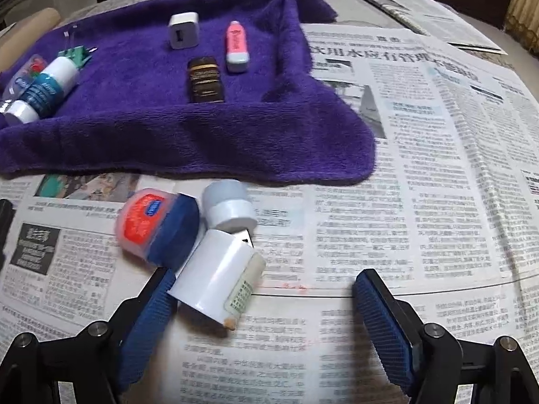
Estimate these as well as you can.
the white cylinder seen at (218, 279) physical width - 2.8 cm
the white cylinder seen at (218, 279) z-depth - 9.7 cm
